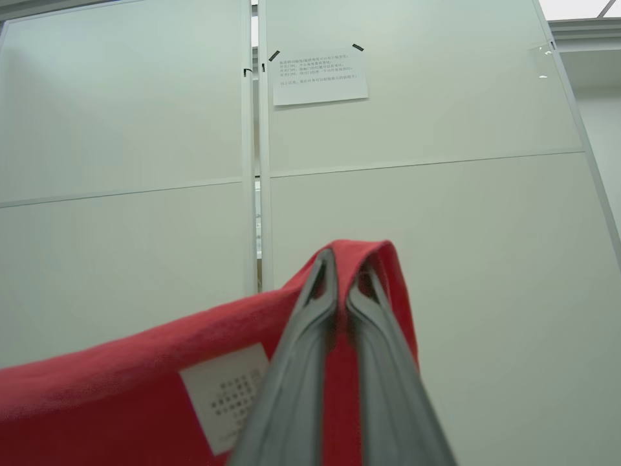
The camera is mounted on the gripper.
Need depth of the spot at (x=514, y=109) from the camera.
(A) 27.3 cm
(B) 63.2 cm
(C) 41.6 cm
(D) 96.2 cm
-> D
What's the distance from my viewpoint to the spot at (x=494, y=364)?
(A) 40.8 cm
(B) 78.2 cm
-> B
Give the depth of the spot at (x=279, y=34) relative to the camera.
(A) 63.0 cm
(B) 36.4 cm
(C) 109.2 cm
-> C
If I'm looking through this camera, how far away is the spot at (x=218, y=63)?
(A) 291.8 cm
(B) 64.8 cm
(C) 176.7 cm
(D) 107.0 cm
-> D
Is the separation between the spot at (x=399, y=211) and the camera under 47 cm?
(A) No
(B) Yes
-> A
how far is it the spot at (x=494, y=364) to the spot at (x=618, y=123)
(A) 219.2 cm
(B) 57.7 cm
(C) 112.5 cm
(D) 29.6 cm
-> A
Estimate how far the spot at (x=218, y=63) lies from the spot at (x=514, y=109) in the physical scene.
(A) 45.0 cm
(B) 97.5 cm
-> B
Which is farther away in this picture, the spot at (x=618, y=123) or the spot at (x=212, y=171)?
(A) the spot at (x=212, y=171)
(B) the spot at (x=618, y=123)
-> B
